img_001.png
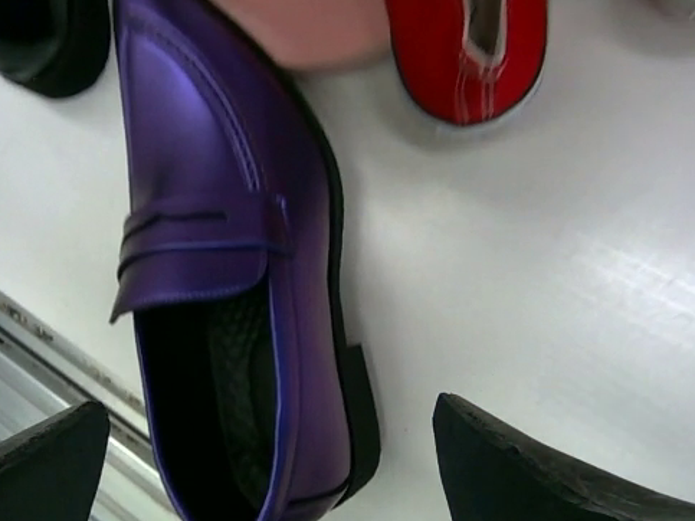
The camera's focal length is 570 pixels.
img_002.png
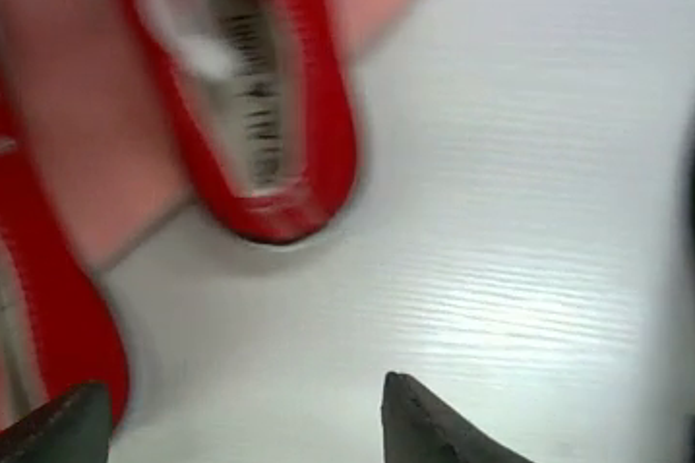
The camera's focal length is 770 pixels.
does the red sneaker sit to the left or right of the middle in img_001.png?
right
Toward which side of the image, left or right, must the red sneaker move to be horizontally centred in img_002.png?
right
